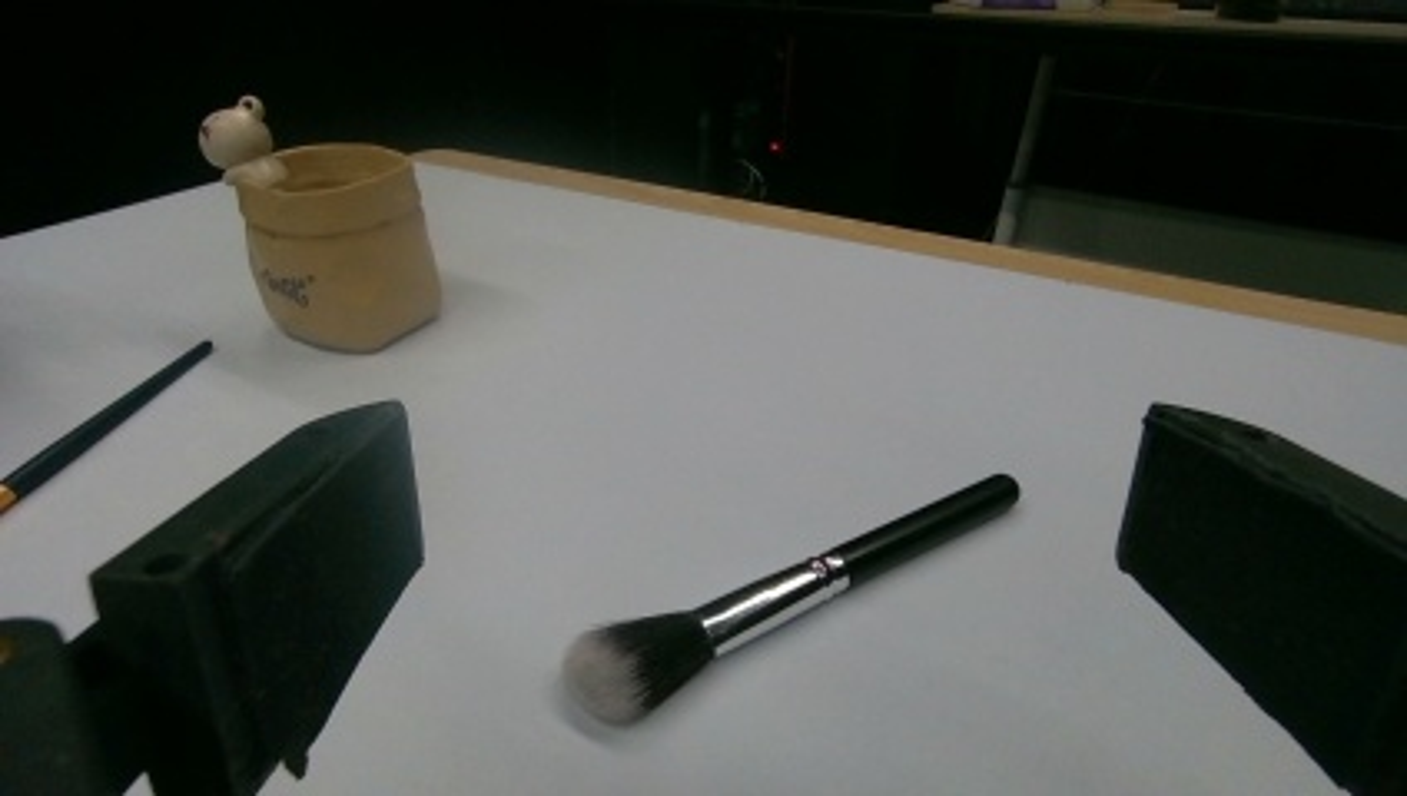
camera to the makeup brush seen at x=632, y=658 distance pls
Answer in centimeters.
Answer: Close to 17.1 centimeters.
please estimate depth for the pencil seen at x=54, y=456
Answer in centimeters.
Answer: Its depth is about 26.2 centimeters.
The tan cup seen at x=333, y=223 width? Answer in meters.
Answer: Around 0.076 meters across.
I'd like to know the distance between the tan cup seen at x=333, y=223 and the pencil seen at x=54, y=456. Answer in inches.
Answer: Straight line: 5.2 inches.
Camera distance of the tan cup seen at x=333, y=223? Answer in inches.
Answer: The depth is 11.7 inches.
